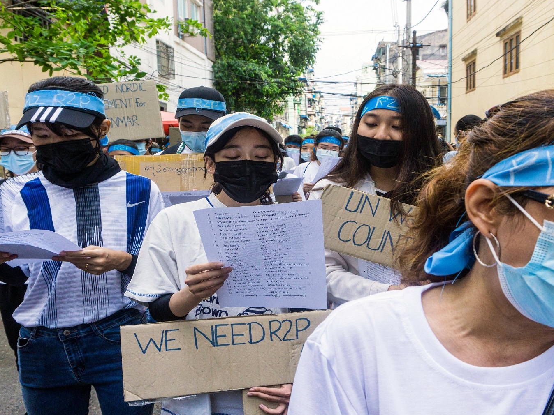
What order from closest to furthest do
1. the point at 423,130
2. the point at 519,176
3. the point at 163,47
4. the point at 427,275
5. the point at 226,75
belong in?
the point at 519,176, the point at 427,275, the point at 423,130, the point at 163,47, the point at 226,75

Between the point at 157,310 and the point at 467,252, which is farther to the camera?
the point at 157,310

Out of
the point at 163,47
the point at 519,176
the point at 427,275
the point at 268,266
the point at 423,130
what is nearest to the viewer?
the point at 519,176

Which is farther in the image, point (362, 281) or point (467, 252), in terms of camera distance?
point (362, 281)

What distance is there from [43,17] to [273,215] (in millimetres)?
7138

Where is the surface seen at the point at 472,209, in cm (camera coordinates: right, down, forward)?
(44, 0, 110)

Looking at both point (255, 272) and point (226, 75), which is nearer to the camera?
point (255, 272)

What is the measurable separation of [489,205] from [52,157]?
1908mm

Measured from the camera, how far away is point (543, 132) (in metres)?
0.99

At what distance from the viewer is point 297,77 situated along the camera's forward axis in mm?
27471

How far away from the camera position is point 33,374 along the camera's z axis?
2.20 m

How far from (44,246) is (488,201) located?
154 cm

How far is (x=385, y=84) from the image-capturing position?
2.61m

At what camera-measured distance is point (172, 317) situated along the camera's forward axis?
1.86 metres

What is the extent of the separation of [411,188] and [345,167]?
0.38 m

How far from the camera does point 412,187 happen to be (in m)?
2.31

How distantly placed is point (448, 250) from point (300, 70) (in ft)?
90.9

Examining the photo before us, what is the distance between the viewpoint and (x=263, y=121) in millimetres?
2113

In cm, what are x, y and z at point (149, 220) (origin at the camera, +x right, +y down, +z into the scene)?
(-60, 6, 241)

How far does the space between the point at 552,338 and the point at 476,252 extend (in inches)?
9.8

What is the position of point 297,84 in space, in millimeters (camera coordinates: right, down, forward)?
(1129, -6609, 27013)

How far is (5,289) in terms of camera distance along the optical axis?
358 cm

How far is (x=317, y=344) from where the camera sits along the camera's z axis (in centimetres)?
113
